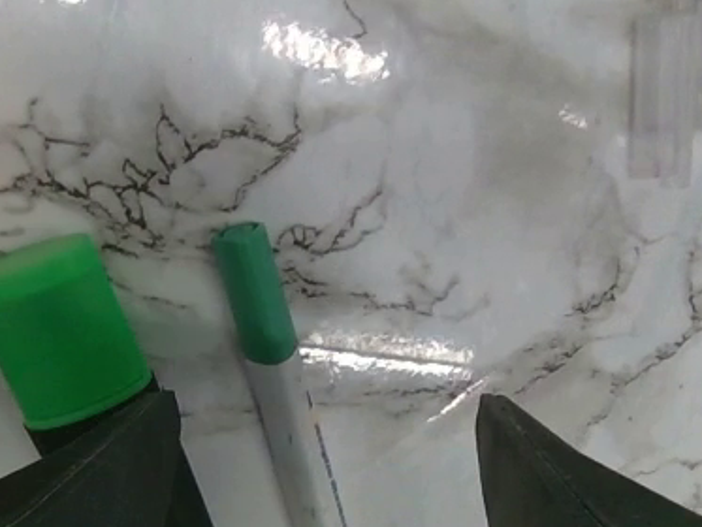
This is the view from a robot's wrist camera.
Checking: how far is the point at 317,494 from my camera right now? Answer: 18.5 cm
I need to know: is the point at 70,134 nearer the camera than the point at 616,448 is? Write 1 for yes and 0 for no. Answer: 1
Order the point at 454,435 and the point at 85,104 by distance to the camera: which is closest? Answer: the point at 85,104
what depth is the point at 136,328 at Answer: 16.2 cm
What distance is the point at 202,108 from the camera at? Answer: 15.7 cm
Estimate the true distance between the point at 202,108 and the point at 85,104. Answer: 2.3 cm
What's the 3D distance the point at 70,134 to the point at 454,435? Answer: 12.2 cm
